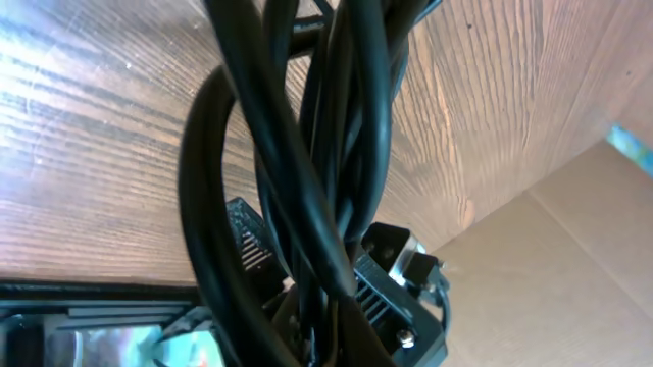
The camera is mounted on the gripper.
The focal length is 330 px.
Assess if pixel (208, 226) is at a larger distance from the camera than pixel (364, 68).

no

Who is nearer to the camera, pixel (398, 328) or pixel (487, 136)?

pixel (398, 328)

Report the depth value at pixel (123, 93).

185 millimeters

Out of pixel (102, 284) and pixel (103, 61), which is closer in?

pixel (103, 61)

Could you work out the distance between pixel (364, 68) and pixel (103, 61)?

153 millimeters

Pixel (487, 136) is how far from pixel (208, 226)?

481 millimeters

